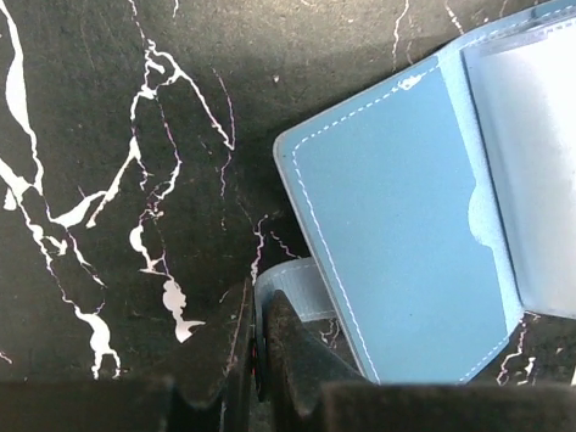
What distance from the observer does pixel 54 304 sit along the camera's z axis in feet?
0.57

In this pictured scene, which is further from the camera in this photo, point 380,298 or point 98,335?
point 98,335

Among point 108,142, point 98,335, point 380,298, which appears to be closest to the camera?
point 380,298

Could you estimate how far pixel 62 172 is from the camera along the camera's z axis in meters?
0.16

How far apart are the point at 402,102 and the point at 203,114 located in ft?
0.21

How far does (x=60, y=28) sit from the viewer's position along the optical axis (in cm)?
14.5

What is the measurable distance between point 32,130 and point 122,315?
0.07 m

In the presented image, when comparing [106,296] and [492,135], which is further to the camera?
[106,296]

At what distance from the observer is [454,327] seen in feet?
0.49

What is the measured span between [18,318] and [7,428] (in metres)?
0.17

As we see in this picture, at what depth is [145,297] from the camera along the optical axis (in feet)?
0.58

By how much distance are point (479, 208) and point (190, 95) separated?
0.321 feet

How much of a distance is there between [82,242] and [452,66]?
0.13m

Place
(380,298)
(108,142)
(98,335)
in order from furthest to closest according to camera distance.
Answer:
(98,335) → (108,142) → (380,298)

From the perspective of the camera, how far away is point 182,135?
158 millimetres

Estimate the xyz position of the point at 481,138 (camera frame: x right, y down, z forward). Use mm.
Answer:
(59, -24, 149)

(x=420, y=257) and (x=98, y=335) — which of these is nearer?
(x=420, y=257)

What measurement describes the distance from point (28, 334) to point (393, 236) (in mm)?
142

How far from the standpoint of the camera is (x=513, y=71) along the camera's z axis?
13.8 centimetres

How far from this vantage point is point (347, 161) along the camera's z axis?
0.410 ft

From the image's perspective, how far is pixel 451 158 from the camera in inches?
5.63

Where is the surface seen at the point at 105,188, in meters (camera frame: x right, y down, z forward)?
(-0.063, -0.010, 0.161)

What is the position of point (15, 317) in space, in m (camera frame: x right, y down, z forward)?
(-0.104, 0.038, 0.175)
